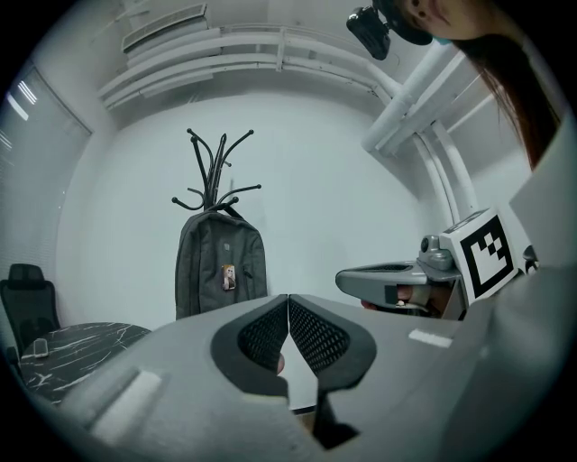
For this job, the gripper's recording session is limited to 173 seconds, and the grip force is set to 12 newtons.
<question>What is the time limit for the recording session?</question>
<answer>The recording session is limited to 173 seconds.</answer>
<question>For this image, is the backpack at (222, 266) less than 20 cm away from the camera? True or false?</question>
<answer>False.</answer>
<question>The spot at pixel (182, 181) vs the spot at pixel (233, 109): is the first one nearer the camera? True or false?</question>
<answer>True.</answer>
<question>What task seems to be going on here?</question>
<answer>A person seems to be using hand-held grippers, perhaps to record a demonstration, but the exact task isn't clear.</answer>
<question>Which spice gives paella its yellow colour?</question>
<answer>Saffron</answer>
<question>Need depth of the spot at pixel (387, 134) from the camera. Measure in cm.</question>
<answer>Close to 87 cm.</answer>
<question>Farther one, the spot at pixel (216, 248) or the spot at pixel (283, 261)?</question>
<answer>The spot at pixel (283, 261) is further away.</answer>
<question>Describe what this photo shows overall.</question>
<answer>A wide fisheye view looks past a gripper's dark textured jaws into a room with white walls and pipes near the ceiling. A dark bag hangs on a black coat stand, with a marbled table and a black chair to the left. On the right there is another handheld device with a black-and-white marker, and part of a person with long dark hair.</answer>
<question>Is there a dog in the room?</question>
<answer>No, there is no dog in view.</answer>
